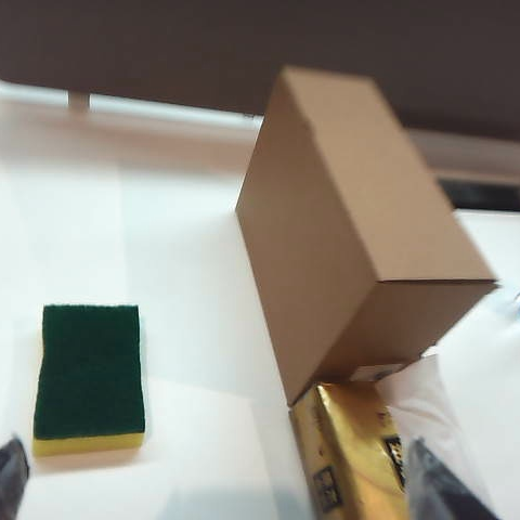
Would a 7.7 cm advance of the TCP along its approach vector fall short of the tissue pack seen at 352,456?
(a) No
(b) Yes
(b) Yes
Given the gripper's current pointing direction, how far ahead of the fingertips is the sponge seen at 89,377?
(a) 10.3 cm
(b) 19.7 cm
(b) 19.7 cm
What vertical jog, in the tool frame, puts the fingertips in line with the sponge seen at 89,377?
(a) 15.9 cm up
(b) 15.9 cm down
(b) 15.9 cm down
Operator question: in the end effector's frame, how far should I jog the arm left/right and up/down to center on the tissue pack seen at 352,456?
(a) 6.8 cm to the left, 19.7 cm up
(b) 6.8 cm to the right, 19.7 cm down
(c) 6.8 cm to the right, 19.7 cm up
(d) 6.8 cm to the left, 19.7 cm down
(b) 6.8 cm to the right, 19.7 cm down
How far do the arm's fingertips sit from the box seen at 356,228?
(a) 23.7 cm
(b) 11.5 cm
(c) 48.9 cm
(a) 23.7 cm
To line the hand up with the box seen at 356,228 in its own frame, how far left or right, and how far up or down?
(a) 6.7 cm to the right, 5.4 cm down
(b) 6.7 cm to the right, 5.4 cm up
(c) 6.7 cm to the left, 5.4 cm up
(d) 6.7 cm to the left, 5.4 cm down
(a) 6.7 cm to the right, 5.4 cm down
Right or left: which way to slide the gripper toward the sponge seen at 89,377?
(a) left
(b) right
(a) left
